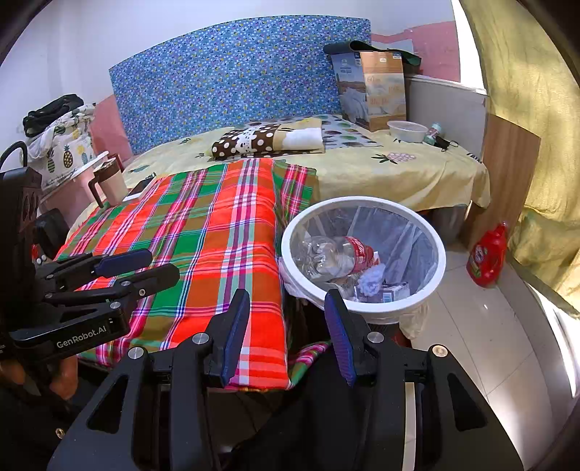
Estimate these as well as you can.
From the camera, how far is the small bottle near (433, 132)? A rough figure will do. The depth is 853 millimeters.
Is the camera more than 2000 millimeters away from the plastic bowl near (408, 130)? Nope
What's the spatial distance between the lidded mug near (111, 181) and the phone near (140, 190)? A rough figure will do. They're about 102 millimeters apart.
What depth does the camera see the red label near (362, 254) at? A rough figure will do. Roughly 313 millimeters from the viewpoint.
The cardboard box near (373, 91) or the lidded mug near (111, 181): which one is farther away from the camera? The farther one is the cardboard box.
I need to know which of the small carton near (393, 292) and the point at (413, 185) is farther from the camera. The point at (413, 185) lies farther out.
Looking at this photo, is the phone near (140, 190) farther from the camera than the folded dotted blanket near (268, 140)? Nope
